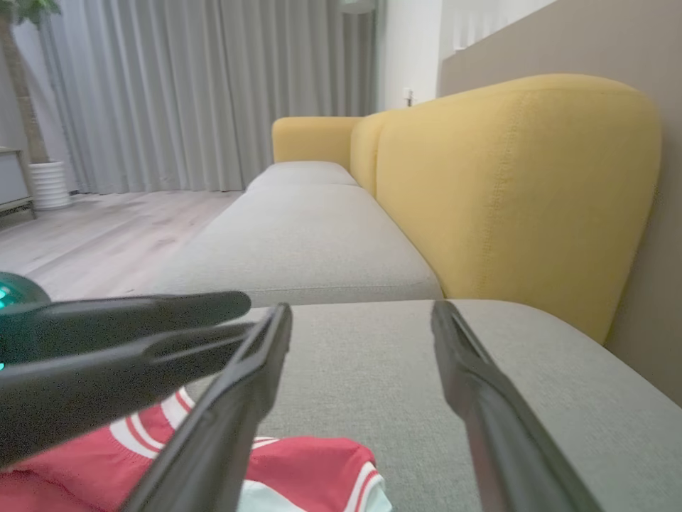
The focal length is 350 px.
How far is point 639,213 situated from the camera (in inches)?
21.88

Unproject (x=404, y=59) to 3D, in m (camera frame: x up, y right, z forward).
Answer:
(1.300, 0.425, 2.395)

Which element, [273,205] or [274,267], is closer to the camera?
[274,267]

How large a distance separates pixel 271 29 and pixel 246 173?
52.42 inches

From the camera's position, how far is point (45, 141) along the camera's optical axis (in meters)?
3.215

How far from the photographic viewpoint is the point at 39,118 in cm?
315.7

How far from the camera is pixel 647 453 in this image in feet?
0.765

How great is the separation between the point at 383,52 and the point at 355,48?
0.467 m

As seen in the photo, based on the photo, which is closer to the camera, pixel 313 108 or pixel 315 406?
pixel 315 406

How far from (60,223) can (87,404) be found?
310.2cm

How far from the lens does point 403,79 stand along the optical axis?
2.408 meters

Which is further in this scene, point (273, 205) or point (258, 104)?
point (258, 104)

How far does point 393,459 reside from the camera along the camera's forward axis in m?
0.231

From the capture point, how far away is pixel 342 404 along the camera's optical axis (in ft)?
0.909

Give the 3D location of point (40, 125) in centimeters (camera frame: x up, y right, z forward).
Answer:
(110.2, -254.2, 306.9)

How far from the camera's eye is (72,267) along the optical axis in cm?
168.9

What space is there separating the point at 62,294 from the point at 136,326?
1.658 m
